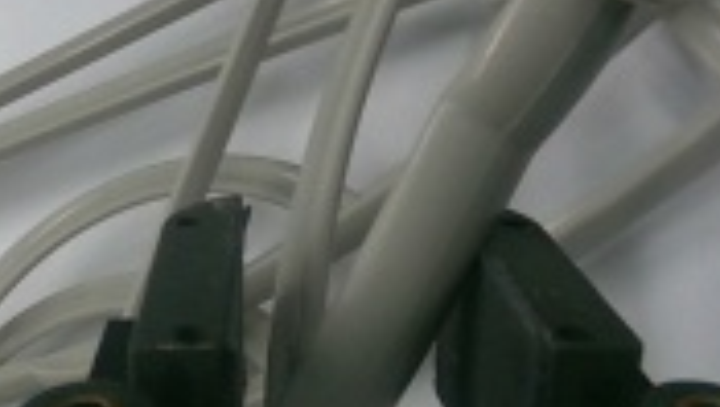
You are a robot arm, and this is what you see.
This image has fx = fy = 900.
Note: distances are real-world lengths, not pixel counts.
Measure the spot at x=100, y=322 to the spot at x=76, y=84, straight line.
9.0 cm
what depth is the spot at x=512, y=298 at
8.5 cm
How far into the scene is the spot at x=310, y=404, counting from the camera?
9.5 cm
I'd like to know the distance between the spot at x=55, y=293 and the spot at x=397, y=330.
16.0 cm
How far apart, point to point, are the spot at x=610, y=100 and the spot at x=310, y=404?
12.4 cm
